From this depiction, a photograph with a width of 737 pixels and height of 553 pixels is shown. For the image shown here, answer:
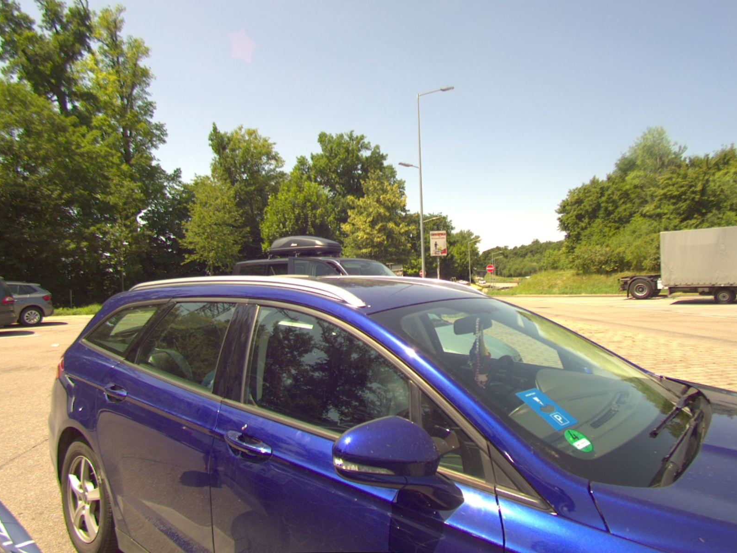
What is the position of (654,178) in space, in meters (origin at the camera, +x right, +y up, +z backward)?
(27.07, 9.03, -44.65)

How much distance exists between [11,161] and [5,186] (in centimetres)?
391

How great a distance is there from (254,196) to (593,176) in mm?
35002

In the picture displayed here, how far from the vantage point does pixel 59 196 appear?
24398mm

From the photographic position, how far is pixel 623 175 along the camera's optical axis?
50.0 metres

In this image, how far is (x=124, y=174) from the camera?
102 feet

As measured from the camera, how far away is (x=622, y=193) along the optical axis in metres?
49.5

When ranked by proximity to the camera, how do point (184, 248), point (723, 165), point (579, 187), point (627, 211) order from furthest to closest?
point (579, 187) → point (627, 211) → point (723, 165) → point (184, 248)

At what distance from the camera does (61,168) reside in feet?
93.0

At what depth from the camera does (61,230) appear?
2548cm

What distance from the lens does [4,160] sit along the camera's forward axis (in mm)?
27224

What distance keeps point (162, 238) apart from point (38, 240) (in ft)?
59.5

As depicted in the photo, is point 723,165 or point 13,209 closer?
point 13,209

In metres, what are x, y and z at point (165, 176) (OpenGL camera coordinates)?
(-19.07, 9.10, -42.45)

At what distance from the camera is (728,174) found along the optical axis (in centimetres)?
3976

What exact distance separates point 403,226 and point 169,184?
2788 cm

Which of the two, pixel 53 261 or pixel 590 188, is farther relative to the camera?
pixel 590 188

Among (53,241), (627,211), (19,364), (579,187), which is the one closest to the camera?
(19,364)

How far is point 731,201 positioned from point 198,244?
38.9m

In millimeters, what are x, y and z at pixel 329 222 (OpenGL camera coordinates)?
(-3062, 4109, -35741)

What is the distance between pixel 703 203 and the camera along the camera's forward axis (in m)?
35.5

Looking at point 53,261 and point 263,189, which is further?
point 263,189

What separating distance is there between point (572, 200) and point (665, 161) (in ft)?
28.1
